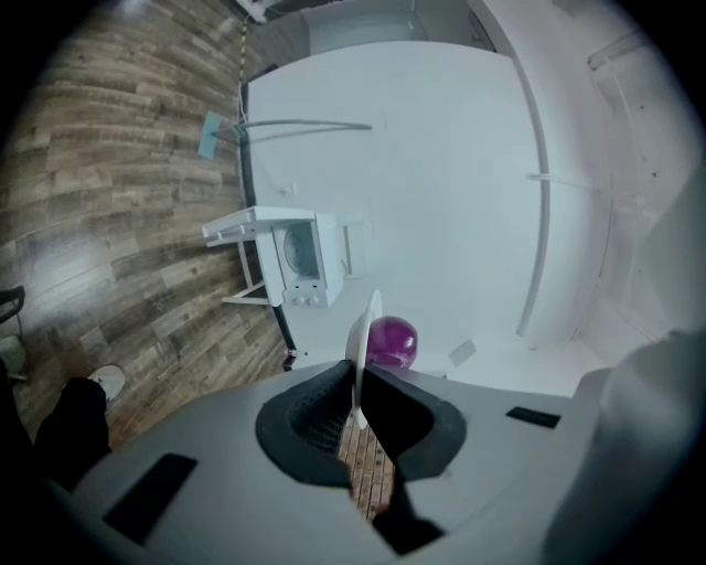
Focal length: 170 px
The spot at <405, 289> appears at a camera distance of 106.7 cm.
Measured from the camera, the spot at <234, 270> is 94.7 cm away.
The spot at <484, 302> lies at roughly 100.2 cm from the camera.
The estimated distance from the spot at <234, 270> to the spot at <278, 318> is 56.1 cm.
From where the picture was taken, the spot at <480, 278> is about 95.2 cm away.
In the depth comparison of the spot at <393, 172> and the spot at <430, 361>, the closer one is the spot at <393, 172>.
